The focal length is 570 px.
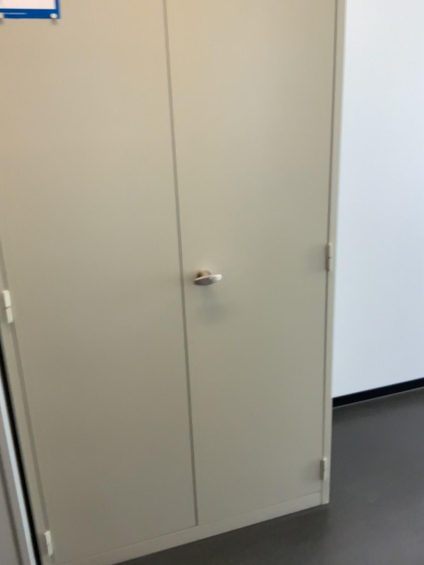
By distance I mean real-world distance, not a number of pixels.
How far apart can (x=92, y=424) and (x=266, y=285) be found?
0.67 m

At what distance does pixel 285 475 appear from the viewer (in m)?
2.04

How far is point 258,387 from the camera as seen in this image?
1.87 metres

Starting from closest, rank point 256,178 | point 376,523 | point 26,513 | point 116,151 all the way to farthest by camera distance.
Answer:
1. point 116,151
2. point 256,178
3. point 26,513
4. point 376,523

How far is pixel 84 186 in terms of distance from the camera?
148 cm

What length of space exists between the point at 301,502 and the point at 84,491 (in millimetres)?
779

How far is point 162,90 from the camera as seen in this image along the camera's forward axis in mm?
1452

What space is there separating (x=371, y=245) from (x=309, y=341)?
0.76 m

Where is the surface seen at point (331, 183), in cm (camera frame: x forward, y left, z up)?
(169, -35, 29)

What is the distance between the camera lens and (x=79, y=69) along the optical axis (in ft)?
4.50

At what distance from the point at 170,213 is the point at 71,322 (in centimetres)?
41

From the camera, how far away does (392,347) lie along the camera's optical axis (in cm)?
267

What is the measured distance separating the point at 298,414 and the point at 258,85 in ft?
3.53

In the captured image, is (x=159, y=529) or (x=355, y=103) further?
(x=355, y=103)

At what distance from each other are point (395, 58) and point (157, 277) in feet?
4.33

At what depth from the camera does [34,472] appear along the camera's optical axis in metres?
1.73

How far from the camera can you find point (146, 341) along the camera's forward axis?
1.70m

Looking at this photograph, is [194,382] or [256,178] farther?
[194,382]

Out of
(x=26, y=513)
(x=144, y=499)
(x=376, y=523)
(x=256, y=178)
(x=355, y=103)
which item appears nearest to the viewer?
(x=256, y=178)

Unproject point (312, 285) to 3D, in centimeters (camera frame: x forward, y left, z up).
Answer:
(180, -31, -1)

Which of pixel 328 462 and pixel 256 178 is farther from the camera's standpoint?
pixel 328 462

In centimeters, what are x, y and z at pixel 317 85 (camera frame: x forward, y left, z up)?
(158, -30, 55)

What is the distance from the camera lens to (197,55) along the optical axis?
145 centimetres
